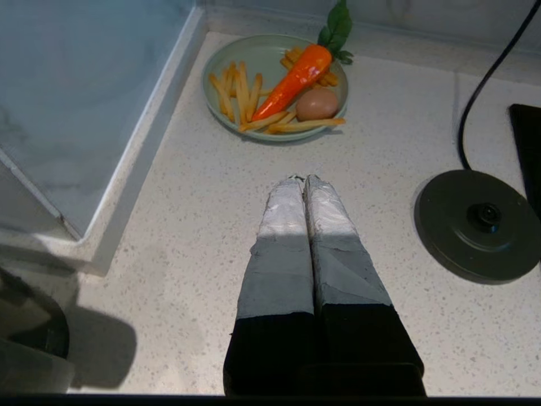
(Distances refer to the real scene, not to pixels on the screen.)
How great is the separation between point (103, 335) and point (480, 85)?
1.781ft

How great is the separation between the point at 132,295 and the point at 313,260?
0.32 meters

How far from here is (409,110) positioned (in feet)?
1.69

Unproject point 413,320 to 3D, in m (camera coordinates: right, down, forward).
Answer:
(0.143, 0.118, 0.366)

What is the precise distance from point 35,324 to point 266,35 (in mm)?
466

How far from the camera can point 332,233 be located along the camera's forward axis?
0.331 ft

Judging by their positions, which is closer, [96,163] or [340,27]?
[96,163]

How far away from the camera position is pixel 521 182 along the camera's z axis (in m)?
0.46

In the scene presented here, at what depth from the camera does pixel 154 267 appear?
0.38m

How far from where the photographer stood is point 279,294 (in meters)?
0.08

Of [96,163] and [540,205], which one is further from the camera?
[540,205]

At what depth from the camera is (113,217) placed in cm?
37.0

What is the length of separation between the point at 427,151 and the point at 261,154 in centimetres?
21.7

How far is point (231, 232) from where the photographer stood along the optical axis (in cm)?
40.5

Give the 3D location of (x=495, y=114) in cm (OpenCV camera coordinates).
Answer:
(31.5, -12.5, 51.4)

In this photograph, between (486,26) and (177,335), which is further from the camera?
(486,26)

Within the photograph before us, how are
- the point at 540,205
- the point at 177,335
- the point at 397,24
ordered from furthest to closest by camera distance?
the point at 397,24 > the point at 540,205 > the point at 177,335

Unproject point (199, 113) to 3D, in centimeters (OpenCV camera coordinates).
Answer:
(-9.5, -11.9, 49.1)

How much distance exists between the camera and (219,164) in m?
0.45

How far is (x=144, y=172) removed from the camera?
1.403 feet

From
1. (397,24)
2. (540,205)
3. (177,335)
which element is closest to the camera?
(177,335)

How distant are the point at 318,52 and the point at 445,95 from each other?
0.648ft

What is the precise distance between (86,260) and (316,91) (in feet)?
1.08
